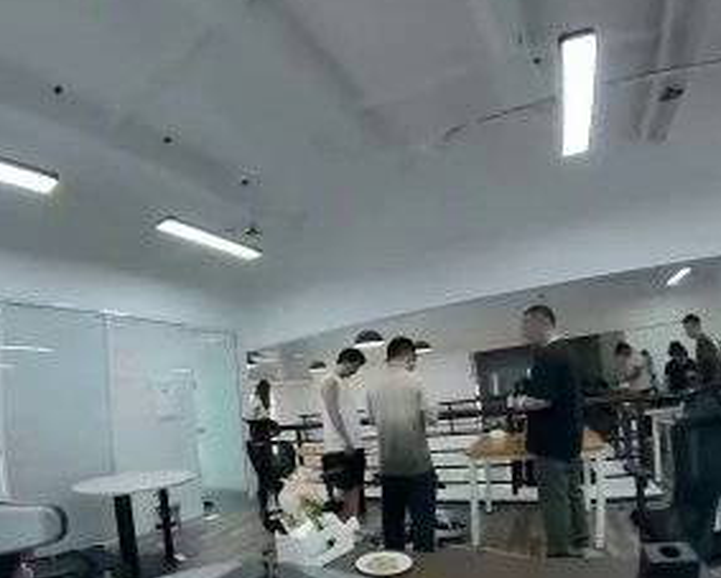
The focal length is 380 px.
dist point 622,230 to point 342,416? I need it in m.
3.33 m.
i need the depth for point 34,179
I need it in m.
2.04 m.
Check whether the distance from the camera to point 342,416 is below 2.2 m. Reply YES or NO.
NO.
So how far away from us is point 44,426 in this picture? I need it in m.
2.57 m.
depth of point 411,199 relative to point 622,230, how much more
I need it in m.
1.10 m.
